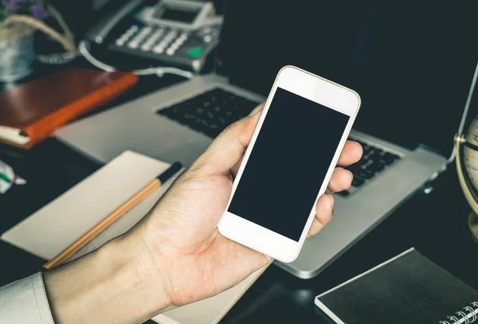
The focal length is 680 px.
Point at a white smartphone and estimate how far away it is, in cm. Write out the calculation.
Position in the image: (288, 163)
Edge pixels: (255, 249), (323, 79)
Apparent size = sqrt((323 - 255)**2 + (249 - 79)**2) = 183 px
True size ~ 12.6 cm
Distance = focal length * true size / apparent size = 680 * 12.6 / 183 = 46.8 cm
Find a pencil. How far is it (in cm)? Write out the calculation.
Position in the image: (113, 216)
Edge pixels: (45, 267), (180, 164)
Apparent size = sqrt((180 - 45)**2 + (267 - 164)**2) = 170 px
True size ~ 12.5 cm
Distance = focal length * true size / apparent size = 680 * 12.5 / 170 = 50.0 cm
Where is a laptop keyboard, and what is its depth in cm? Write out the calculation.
Position in the image: (237, 107)
Edge pixels: (156, 112), (390, 165)
Apparent size = sqrt((390 - 156)**2 + (165 - 112)**2) = 240 px
True size ~ 22.4 cm
Distance = focal length * true size / apparent size = 680 * 22.4 / 240 = 63.5 cm
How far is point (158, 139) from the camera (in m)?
0.609
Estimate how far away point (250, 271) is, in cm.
46.8
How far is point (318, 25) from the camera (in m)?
0.607
